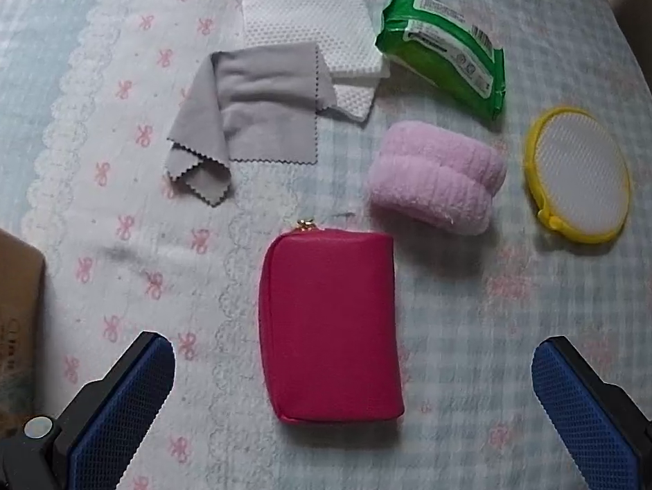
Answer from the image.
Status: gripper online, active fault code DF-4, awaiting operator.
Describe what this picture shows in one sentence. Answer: A gripper with two blue-padded fingers is over a patterned cloth holding a magenta pouch, a fluffy pink item, a grey cloth, a white textured cloth, a green packet and a round yellow-rimmed object.
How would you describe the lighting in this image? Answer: The lighting is soft and rather dim, with gentle shadows beside the objects.
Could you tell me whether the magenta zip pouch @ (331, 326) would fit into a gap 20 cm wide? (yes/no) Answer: Yes
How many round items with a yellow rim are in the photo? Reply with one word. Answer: One
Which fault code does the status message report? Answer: Fault code DF-4
